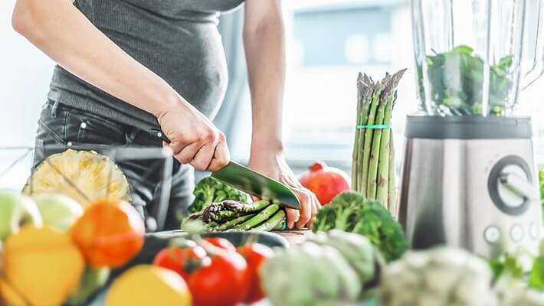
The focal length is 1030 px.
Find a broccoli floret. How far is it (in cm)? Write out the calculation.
Pixel: (363, 222)
Opposite edges: (324, 206), (407, 242)
Size in pixels = √((407 − 324)² + (242 − 206)²) = 90 px
True size ≈ 11.3 cm
Depth = focal length × true size / size in pixels = 1030 × 11.3 / 90 = 129.3 cm
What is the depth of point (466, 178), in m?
1.28
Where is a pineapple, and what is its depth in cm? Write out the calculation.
Pixel: (79, 177)
Opposite edges: (31, 174), (127, 181)
Size in pixels = √((127 − 31)² + (181 − 174)²) = 96 px
True size ≈ 14.9 cm
Depth = focal length × true size / size in pixels = 1030 × 14.9 / 96 = 159.9 cm
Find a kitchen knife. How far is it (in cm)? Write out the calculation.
Pixel: (251, 182)
Opposite edges: (150, 130), (299, 205)
Size in pixels = √((299 − 150)² + (205 − 130)²) = 167 px
True size ≈ 26.5 cm
Depth = focal length × true size / size in pixels = 1030 × 26.5 / 167 = 163.4 cm
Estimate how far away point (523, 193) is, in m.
1.27
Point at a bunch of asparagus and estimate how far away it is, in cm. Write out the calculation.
Pixel: (375, 139)
Opposite edges: (375, 199), (378, 81)
Size in pixels = √((378 − 375)² + (199 − 81)²) = 118 px
True size ≈ 19.6 cm
Depth = focal length × true size / size in pixels = 1030 × 19.6 / 118 = 171.1 cm
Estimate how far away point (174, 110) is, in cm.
157.6
